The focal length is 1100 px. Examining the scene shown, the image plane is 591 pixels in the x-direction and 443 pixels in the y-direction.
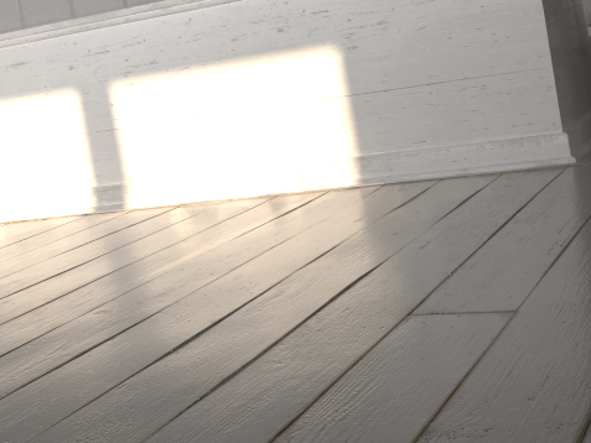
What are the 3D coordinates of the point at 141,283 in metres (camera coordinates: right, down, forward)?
(-0.30, 0.12, 2.14)

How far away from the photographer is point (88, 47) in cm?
327

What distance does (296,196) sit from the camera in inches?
118

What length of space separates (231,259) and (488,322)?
83 cm

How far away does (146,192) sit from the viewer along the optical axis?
328 cm

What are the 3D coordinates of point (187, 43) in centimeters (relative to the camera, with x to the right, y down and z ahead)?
(-31, -51, 313)

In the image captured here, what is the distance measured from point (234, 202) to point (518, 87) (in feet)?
2.74

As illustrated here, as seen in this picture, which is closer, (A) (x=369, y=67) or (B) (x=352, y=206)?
(B) (x=352, y=206)

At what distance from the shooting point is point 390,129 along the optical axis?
294cm

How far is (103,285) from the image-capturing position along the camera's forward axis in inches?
86.2

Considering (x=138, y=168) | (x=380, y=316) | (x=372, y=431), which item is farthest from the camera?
(x=138, y=168)

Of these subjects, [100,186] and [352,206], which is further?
[100,186]

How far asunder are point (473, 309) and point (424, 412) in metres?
0.40

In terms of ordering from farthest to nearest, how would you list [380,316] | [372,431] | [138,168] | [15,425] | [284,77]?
[138,168]
[284,77]
[380,316]
[15,425]
[372,431]

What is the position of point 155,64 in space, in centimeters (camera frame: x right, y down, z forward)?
(-41, -46, 319)

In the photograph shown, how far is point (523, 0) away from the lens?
2.72 meters

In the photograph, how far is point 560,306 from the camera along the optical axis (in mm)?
1516

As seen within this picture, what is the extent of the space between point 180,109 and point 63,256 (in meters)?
0.74

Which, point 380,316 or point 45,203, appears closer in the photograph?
point 380,316

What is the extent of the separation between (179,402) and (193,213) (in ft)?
5.39

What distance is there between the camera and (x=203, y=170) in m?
3.20

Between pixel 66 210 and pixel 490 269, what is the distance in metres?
1.91

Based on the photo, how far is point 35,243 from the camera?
2.93 metres
